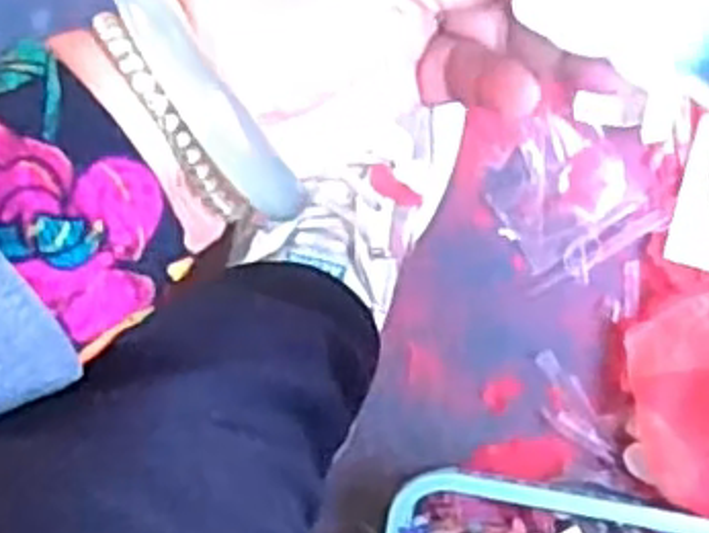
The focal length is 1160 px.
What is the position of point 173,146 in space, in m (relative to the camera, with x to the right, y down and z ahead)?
(-0.042, -0.028, 0.267)

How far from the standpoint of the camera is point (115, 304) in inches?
11.07

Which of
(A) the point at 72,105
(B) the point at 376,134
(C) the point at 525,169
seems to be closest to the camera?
(A) the point at 72,105

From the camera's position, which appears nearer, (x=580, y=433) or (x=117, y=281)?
(x=117, y=281)

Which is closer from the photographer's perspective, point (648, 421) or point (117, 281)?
point (117, 281)

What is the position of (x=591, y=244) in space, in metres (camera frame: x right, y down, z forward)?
(0.115, -0.011, 0.558)

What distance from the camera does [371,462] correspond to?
59.8 cm

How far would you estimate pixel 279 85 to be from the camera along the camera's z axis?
0.867ft

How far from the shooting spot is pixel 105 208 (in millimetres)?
261

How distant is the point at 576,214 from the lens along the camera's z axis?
21.92 inches

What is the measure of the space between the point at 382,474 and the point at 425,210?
15.0 cm

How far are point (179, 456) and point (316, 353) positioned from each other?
17.0 cm

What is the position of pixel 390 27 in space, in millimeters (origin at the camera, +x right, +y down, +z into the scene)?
(8, -56, 269)

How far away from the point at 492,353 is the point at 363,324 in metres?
0.120

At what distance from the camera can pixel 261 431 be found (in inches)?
13.27

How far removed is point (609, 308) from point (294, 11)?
1.119 ft

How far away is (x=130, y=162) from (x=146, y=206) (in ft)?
0.040

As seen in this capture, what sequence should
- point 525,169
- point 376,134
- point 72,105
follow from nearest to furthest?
point 72,105 → point 376,134 → point 525,169

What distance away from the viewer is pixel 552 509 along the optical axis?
548 millimetres

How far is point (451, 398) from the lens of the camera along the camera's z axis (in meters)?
0.583

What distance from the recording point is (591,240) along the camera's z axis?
55.8cm

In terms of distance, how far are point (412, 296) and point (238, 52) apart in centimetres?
33.0
